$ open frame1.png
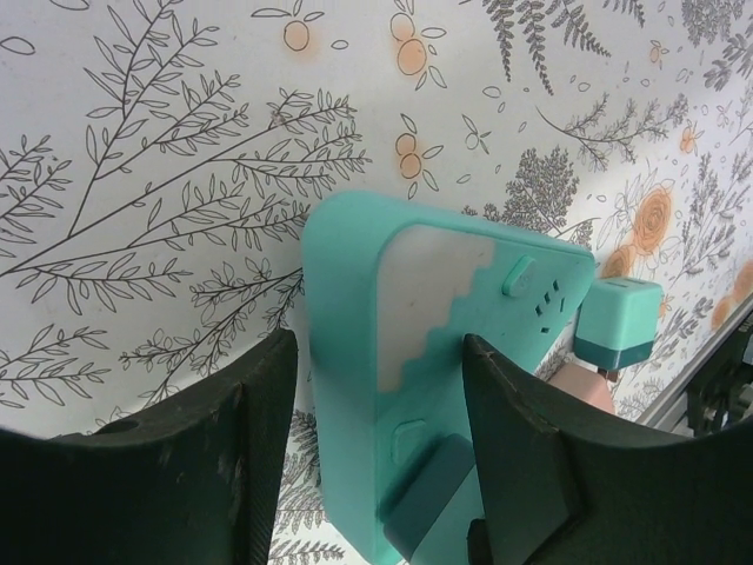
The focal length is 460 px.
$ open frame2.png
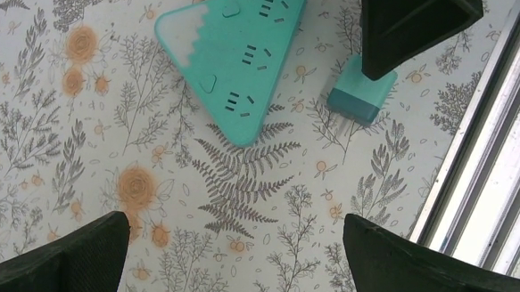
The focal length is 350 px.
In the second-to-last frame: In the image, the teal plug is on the right.
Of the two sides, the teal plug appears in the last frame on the right.
